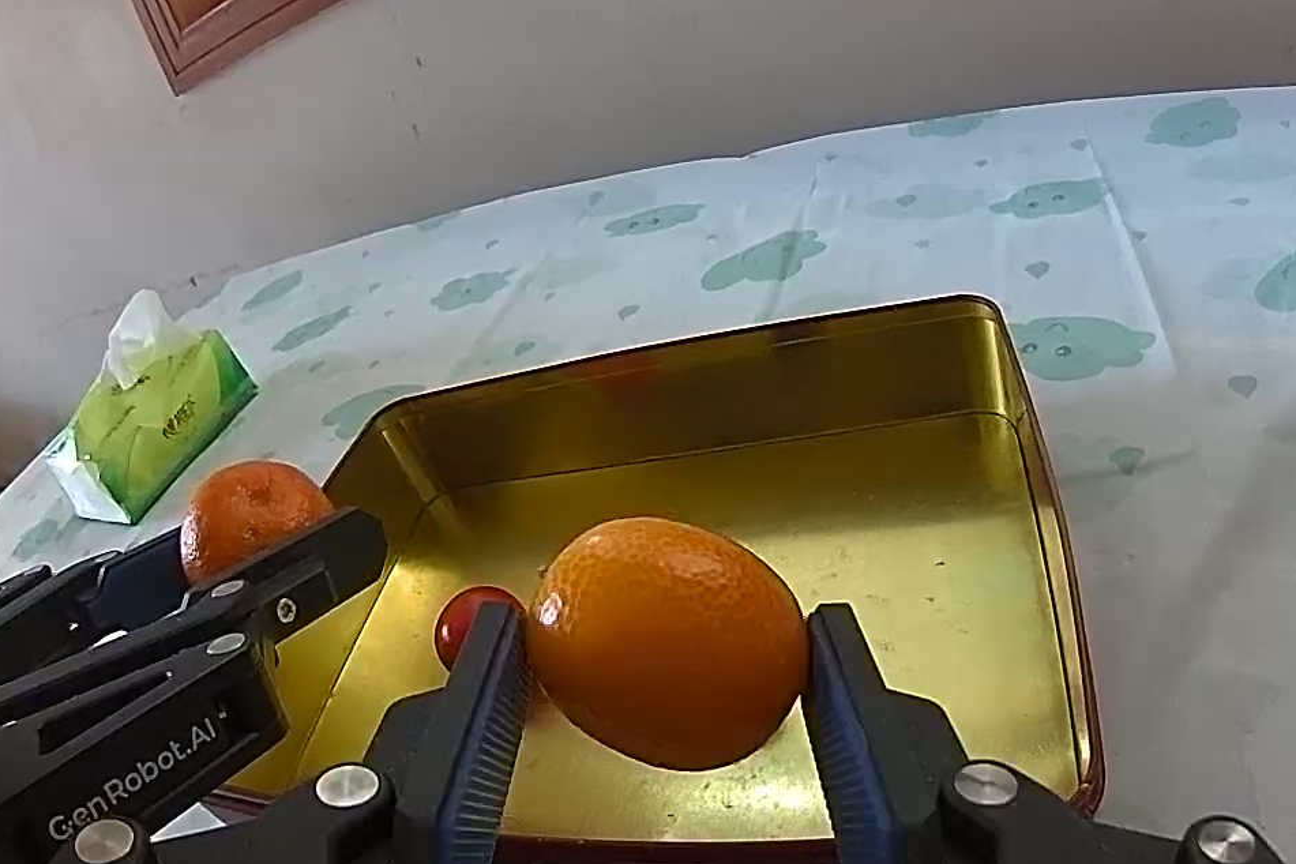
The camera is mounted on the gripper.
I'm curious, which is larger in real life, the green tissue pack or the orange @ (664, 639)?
the green tissue pack
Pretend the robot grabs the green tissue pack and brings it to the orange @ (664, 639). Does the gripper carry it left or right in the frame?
right
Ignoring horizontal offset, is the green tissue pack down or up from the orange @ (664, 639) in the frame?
up
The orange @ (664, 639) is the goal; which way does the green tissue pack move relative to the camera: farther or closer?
closer
